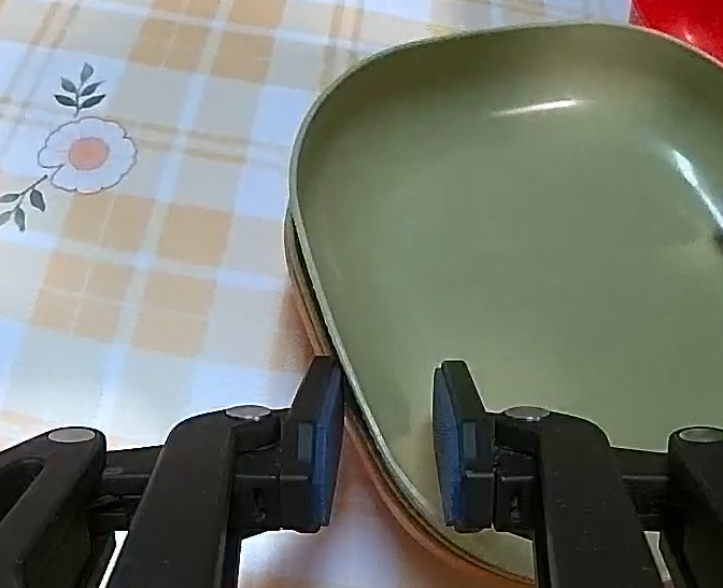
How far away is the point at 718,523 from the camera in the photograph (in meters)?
0.077

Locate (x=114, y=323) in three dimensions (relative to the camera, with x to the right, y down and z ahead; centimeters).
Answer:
(-6.8, 0.9, 21.7)

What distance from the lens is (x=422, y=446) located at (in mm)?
174

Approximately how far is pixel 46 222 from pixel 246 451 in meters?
0.150

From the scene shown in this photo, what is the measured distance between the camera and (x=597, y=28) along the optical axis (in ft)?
0.707

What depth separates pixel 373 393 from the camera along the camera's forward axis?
0.178 meters

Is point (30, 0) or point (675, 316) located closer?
point (675, 316)

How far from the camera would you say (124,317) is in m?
0.218

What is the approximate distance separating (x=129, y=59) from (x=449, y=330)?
6.07 inches

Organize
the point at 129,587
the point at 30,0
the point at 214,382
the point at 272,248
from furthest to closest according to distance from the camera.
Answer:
the point at 30,0, the point at 272,248, the point at 214,382, the point at 129,587

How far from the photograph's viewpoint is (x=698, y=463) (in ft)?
0.294

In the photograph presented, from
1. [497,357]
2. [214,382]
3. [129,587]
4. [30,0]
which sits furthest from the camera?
[30,0]

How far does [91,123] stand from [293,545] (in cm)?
14.8

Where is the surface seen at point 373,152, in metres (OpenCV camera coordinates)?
(0.003, -0.037, 0.208)

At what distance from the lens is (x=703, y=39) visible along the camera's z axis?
1.000 ft

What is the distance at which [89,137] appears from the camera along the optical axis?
0.247 m

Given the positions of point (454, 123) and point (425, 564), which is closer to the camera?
point (425, 564)

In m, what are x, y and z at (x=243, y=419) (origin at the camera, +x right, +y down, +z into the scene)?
(-0.016, 0.018, 0.110)

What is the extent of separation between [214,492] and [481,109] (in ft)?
0.527

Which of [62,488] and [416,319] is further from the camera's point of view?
[416,319]

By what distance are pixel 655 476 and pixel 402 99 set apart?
13.9 centimetres

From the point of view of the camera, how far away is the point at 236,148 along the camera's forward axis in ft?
0.836
